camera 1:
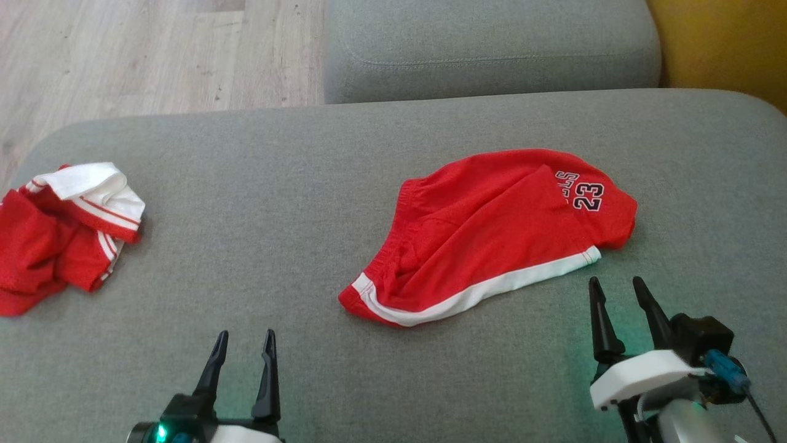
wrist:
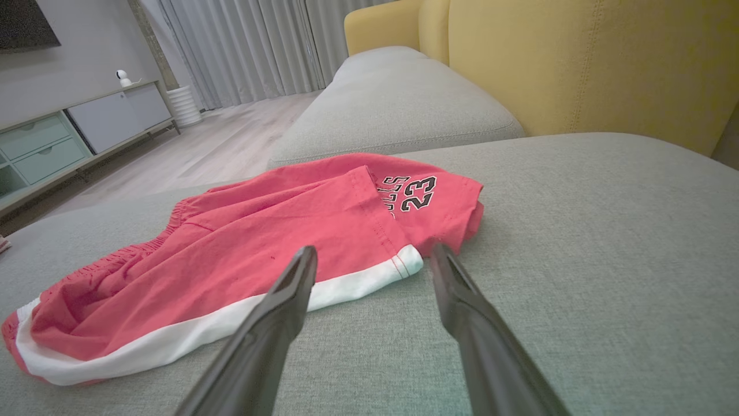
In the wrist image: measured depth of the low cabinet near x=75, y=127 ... 174.6cm.
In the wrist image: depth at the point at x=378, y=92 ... 77.9cm.
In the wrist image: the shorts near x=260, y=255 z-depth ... 21.2cm.
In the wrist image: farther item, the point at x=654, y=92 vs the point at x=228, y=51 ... The point at x=228, y=51.
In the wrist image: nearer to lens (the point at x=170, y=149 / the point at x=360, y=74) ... The point at x=360, y=74.
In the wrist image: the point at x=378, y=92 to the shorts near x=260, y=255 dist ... 70.2cm.
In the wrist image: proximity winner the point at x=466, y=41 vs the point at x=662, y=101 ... The point at x=662, y=101.
